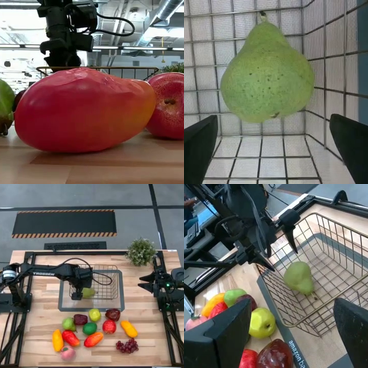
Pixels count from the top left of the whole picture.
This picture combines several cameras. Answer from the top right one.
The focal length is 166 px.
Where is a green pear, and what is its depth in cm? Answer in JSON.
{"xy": [266, 76], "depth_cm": 11.3}
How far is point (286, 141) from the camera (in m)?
0.199
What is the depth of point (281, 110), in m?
0.123
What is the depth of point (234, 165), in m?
0.209
